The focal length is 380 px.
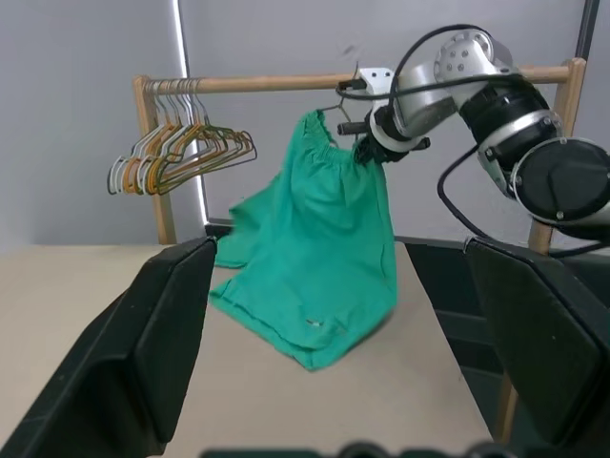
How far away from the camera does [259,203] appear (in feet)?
2.08

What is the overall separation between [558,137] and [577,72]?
37.7 centimetres

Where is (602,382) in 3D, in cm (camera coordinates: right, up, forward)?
(4.9, -2.5, 6.0)

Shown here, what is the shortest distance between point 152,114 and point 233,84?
16.3 centimetres

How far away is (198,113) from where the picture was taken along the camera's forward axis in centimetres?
70.9

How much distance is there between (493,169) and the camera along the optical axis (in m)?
0.32

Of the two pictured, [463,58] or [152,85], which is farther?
[152,85]

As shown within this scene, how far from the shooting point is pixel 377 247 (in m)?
0.52

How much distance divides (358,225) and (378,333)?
0.16m

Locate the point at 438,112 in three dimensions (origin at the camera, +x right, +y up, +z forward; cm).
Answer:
(13.8, 12.0, 37.9)

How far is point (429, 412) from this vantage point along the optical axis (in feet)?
1.10

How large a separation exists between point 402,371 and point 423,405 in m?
0.05

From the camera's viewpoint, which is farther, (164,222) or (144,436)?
(164,222)

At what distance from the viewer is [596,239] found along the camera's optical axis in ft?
0.93

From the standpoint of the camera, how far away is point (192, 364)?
85 mm

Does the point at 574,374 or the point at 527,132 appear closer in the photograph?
the point at 574,374

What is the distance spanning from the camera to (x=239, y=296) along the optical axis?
1.680ft

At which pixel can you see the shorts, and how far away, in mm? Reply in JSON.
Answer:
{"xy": [325, 248], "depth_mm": 570}
